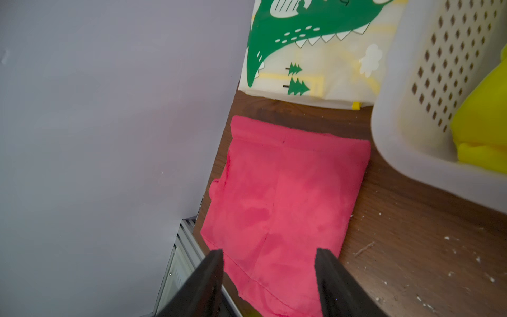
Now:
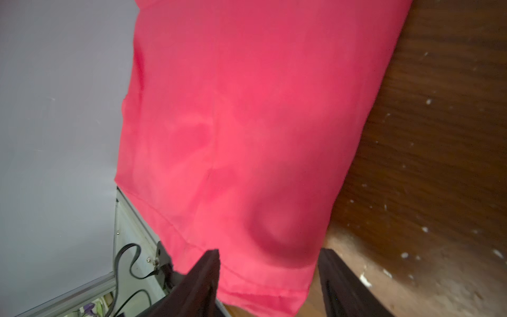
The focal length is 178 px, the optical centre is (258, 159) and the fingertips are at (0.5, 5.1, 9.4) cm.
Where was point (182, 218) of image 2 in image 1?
[246, 262]
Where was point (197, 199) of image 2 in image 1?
[258, 251]
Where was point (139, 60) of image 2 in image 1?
[228, 164]
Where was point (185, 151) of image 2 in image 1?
[255, 222]
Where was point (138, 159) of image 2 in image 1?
[218, 220]
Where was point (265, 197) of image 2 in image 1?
[300, 254]
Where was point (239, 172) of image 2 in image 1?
[284, 238]
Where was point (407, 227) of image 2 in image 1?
[374, 278]
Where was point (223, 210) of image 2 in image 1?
[274, 259]
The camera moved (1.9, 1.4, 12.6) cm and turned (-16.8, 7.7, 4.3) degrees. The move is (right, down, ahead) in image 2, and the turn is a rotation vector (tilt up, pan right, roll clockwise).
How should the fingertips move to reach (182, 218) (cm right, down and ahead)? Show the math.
In image 1: (246, 262)
Lens distortion: small
Without the rotation = (246, 262) rotated by (16.8, -7.7, -4.3) degrees = (229, 203)
Shift in x = 229 - 182 = 47 px
Pixels from centre = 229 - 258 = -29 px
Depth = (focal length * move right - pixels from centre * move ahead) / shift = (178 * 1.9 - (-29) * 12.6) / 47 = (338.2 - (-365.4)) / 47 = 703.6 / 47 = 15.0 cm
Right of the camera: about -6.4 cm
Down from the camera: about 4.6 cm
From the fingertips = (right, down, depth) - fingertips = (-6.4, 4.6, 15.0) - (0.5, 5.1, 9.4) = (-6.9, -0.5, 5.6) cm
Would the fingertips close on that exact spot? no
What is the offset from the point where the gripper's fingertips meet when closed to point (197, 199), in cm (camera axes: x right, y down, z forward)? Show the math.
In image 1: (258, 251)
Lens distortion: small
Without the rotation = (258, 251) rotated by (16.8, -7.7, -4.3) degrees = (239, 193)
Shift in x = 239 - 197 = 42 px
Pixels from centre = 239 - 258 = -19 px
Depth = (focal length * move right - pixels from centre * move ahead) / shift = (178 * 1.9 - (-19) * 12.6) / 42 = (338.2 - (-239.4)) / 42 = 577.6 / 42 = 13.8 cm
Right of the camera: about -4.7 cm
Down from the camera: about 2.9 cm
From the fingertips = (right, down, depth) - fingertips = (-4.7, 2.9, 13.8) - (0.5, 5.1, 9.4) = (-5.2, -2.2, 4.4) cm
Would the fingertips close on that exact spot? no
